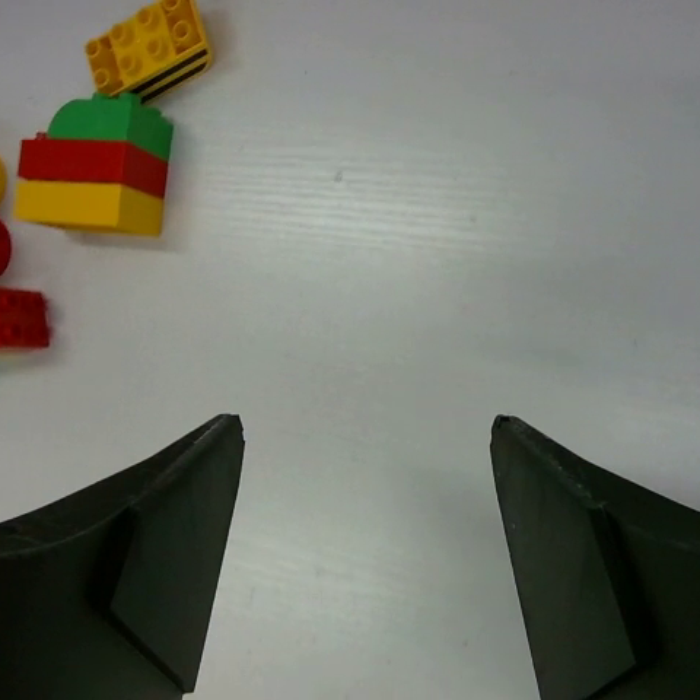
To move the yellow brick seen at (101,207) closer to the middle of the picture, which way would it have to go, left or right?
right

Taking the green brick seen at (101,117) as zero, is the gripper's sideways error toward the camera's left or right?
right

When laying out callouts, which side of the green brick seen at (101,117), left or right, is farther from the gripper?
left

